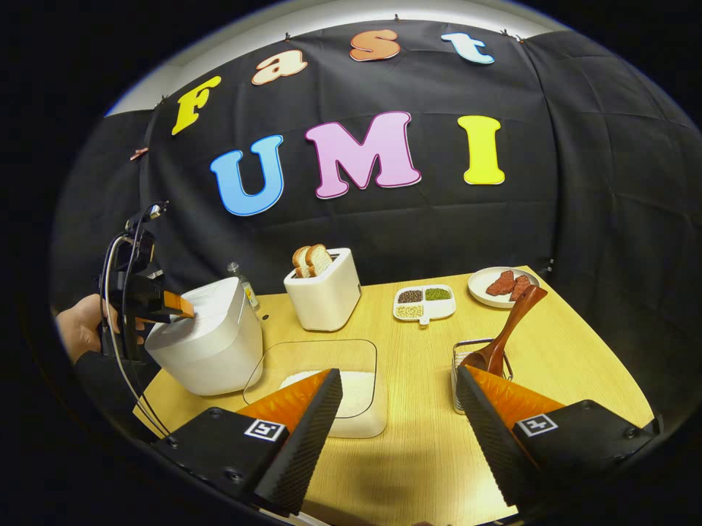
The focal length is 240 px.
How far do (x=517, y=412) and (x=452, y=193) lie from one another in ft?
2.56

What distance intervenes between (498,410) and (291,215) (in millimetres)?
832

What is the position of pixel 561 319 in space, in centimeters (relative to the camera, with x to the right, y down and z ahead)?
(45.4, 14.3, 34.5)

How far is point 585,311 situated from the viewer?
1.781 ft

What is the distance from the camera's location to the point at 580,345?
0.26 m

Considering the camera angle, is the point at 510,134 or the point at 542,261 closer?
the point at 510,134

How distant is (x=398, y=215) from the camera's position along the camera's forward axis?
763mm

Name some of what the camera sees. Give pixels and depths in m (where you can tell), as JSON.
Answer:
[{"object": "rice cooker", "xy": [208, 343], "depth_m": 0.341}, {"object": "rice container", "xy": [359, 397], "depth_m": 0.334}, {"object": "chopstick holder", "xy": [459, 391]}, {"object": "wooden spoon", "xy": [508, 332], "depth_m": 0.244}]

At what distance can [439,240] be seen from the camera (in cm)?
77.5

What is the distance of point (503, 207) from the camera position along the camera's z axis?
0.69m

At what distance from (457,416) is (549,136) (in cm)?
109.3

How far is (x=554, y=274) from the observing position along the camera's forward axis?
0.72 m

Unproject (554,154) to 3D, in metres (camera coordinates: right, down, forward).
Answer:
(0.775, -0.520, 0.566)

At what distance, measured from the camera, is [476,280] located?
1.958 feet

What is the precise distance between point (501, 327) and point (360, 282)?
543 millimetres

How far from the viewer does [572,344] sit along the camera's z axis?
269 mm

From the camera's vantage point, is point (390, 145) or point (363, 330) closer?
point (363, 330)

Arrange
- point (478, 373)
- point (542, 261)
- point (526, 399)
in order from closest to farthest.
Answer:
1. point (526, 399)
2. point (478, 373)
3. point (542, 261)
